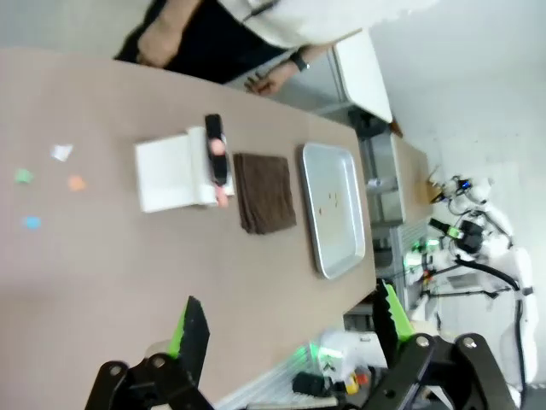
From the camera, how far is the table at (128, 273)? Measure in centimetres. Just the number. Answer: 39.7
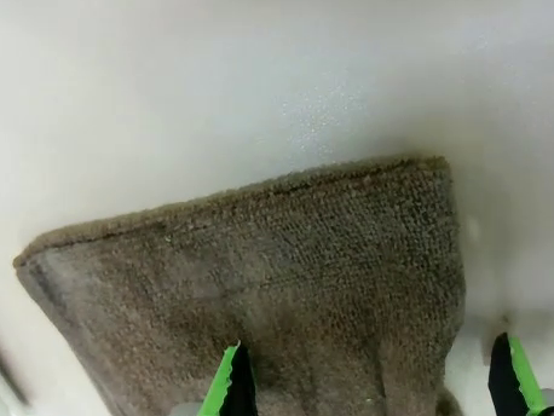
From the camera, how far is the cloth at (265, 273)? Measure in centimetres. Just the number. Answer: 13.3
